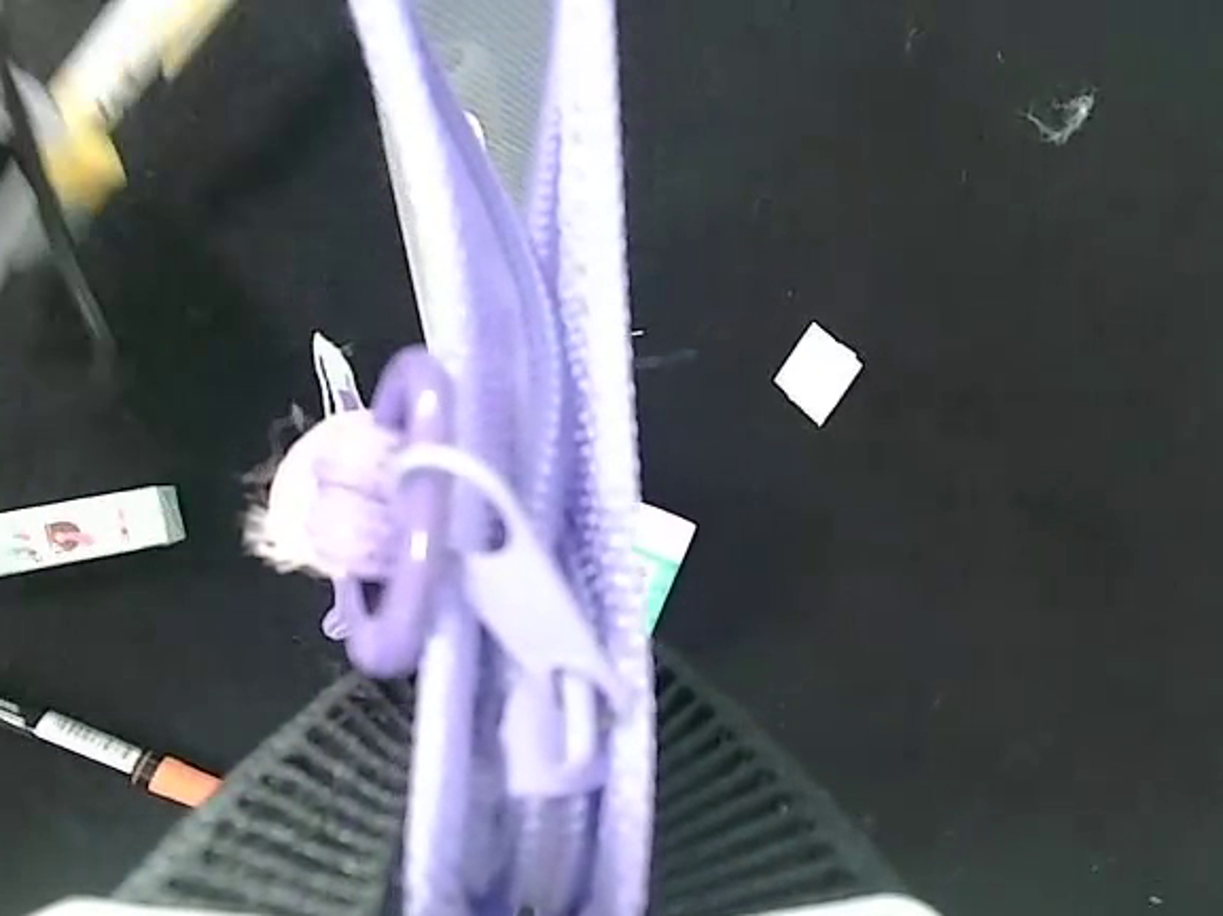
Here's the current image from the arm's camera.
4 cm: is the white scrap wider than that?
no

